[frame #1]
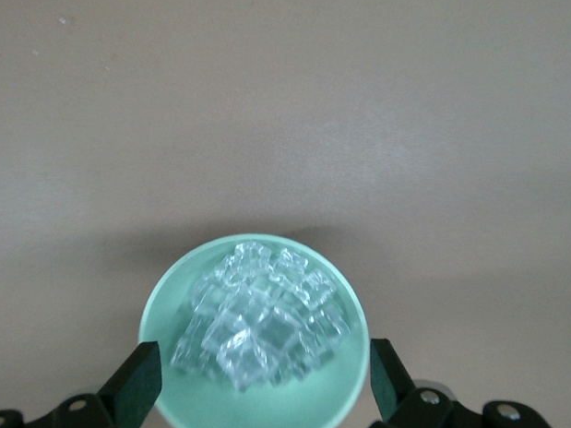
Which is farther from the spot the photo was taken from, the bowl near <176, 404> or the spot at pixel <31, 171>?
the spot at pixel <31, 171>

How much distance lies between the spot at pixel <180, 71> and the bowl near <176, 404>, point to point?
21.9 centimeters

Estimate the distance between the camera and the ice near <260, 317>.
22.9 centimeters

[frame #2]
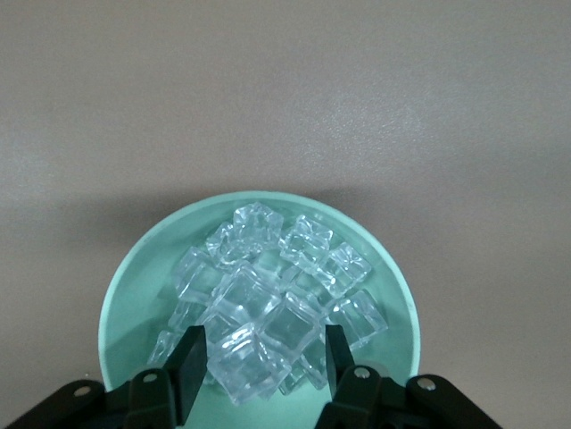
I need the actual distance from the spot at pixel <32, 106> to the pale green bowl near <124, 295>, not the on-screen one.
11.9 centimeters

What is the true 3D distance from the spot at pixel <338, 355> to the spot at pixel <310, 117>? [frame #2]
11.7 centimeters

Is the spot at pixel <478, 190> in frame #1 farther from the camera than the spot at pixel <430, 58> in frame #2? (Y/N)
Y

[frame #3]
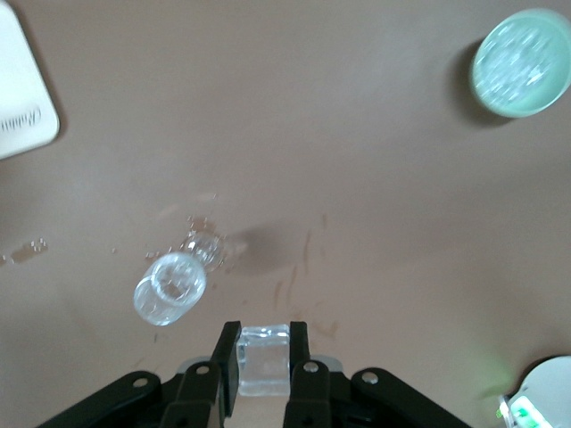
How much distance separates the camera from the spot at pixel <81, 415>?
9.4 centimeters

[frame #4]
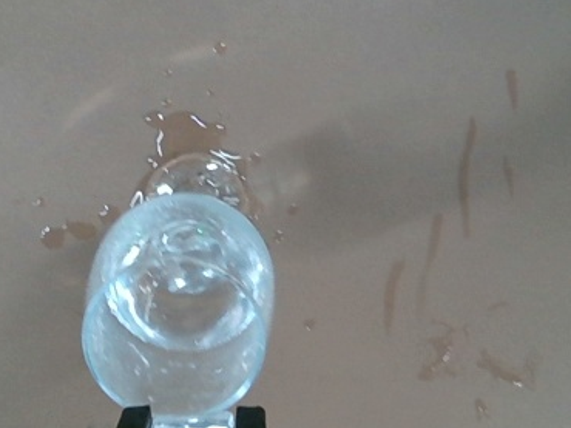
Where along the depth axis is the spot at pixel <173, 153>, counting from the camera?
38.2 centimeters

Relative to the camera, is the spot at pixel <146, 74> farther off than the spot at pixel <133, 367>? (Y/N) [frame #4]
Y

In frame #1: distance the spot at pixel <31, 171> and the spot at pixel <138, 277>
10.7 centimeters

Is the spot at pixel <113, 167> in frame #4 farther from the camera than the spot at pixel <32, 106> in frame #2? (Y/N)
Y

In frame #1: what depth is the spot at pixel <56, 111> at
25.3 centimeters

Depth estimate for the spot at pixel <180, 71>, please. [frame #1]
25.0 centimeters

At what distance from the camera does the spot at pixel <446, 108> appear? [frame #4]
39.0 centimeters

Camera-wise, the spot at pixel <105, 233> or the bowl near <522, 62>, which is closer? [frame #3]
the bowl near <522, 62>

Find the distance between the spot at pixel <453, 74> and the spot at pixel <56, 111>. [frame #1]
28.1 centimeters

